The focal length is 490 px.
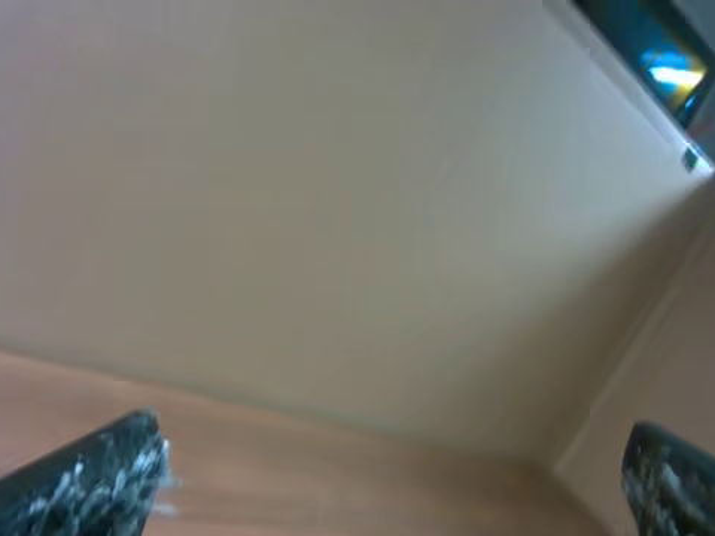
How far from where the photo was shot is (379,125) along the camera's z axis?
2.174 feet

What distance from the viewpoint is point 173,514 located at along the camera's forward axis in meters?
0.477

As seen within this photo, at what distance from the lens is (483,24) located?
0.662 metres

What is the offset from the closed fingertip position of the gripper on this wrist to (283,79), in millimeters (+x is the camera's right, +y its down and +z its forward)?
(-97, -265, 508)

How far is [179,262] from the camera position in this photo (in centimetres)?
63.9

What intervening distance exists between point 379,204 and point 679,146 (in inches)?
24.85

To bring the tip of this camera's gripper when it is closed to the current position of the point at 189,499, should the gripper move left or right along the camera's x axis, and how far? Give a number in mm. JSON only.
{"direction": "left", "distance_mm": 177}

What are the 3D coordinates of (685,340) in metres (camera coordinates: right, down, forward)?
(0.688, 0.151, 0.949)

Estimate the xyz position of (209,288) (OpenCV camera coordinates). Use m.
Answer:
(-0.195, 0.027, 0.663)

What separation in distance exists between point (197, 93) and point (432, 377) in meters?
0.582

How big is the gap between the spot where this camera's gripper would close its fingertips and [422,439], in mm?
835

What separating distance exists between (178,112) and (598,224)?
0.726 m

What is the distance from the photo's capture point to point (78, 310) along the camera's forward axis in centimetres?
61.8

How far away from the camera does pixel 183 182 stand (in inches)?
23.90

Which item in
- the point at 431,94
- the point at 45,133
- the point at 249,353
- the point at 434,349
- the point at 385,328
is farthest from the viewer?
the point at 434,349

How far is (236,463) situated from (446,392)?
1.393ft

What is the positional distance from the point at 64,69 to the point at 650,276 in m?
1.054

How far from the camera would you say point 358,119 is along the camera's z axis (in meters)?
0.651

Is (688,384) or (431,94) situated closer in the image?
(431,94)

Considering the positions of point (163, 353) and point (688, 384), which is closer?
point (163, 353)

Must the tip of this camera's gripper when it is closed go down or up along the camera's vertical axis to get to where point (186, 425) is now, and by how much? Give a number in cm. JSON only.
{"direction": "down", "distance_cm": 16.1}

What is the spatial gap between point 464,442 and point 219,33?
81.2cm

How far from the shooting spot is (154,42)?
54.6cm

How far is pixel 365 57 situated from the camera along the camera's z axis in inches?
24.63

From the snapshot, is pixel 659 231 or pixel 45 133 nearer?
pixel 45 133

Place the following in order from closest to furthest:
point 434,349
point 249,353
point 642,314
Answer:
1. point 249,353
2. point 434,349
3. point 642,314

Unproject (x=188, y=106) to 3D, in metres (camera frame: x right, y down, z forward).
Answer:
(-0.195, -0.188, 0.579)
